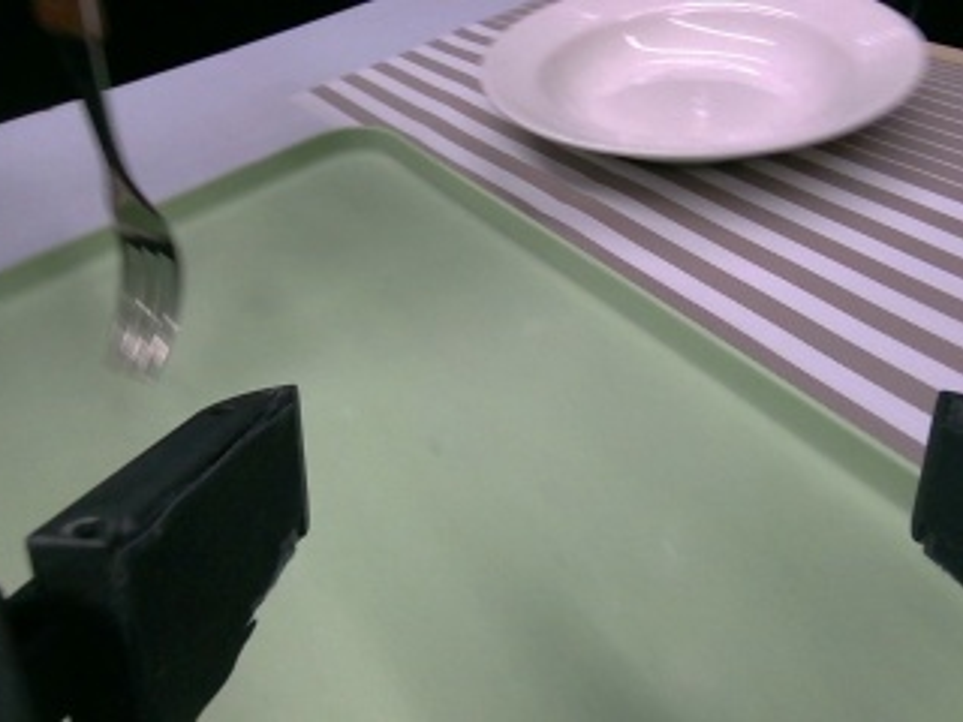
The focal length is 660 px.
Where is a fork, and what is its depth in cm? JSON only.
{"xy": [142, 332], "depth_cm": 26.9}
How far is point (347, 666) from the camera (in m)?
0.167
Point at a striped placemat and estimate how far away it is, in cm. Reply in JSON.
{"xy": [937, 254], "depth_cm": 25.4}
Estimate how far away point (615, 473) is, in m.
0.198
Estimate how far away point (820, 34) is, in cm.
34.1
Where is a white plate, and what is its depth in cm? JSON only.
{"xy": [702, 82], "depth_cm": 35.9}
